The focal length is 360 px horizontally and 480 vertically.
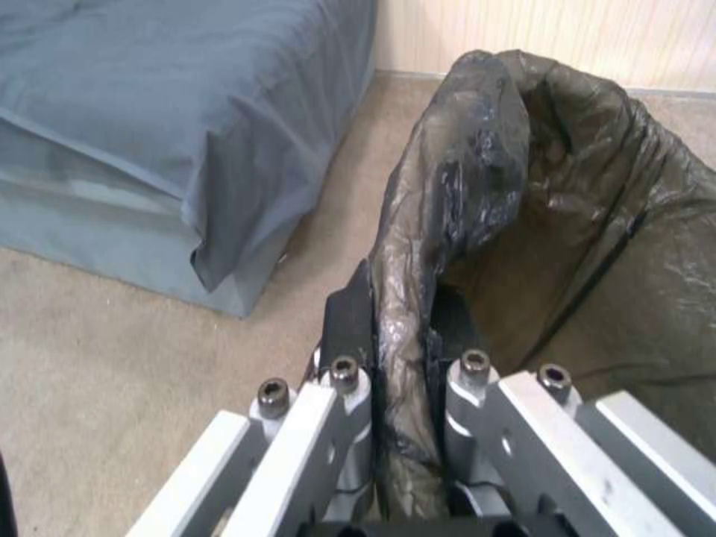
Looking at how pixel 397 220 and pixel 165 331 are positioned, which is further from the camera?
pixel 165 331

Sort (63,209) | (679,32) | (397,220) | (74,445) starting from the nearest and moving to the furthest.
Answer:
(397,220) → (74,445) → (63,209) → (679,32)

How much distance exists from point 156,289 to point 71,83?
278mm

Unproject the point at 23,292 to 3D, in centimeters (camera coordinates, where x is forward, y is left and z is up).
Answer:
(67.2, 62.1, -2.4)

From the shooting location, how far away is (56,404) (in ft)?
1.744

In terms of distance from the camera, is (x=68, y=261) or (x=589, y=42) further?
(x=589, y=42)

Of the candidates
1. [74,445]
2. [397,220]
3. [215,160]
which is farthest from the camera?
[74,445]

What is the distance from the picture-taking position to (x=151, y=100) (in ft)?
1.385

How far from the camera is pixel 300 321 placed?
24.48 inches

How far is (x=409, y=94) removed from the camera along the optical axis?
3.443 ft

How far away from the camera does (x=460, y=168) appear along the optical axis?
0.134 metres

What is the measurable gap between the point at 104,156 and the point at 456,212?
0.450 meters

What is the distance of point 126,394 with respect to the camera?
53.6 cm

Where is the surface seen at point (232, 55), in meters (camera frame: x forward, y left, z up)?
(0.480, 0.166, 0.217)

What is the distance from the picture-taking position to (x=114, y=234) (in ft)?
1.896

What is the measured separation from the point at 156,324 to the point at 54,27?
0.393m

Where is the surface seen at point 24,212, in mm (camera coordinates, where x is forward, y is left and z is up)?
(642, 591, 83)

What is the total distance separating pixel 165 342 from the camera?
0.592m

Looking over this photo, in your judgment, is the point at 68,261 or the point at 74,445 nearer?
the point at 74,445

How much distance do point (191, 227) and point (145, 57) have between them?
0.701 ft

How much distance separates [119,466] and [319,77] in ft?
1.705

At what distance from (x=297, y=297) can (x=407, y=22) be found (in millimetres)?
734

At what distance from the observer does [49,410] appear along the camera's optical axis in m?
0.527
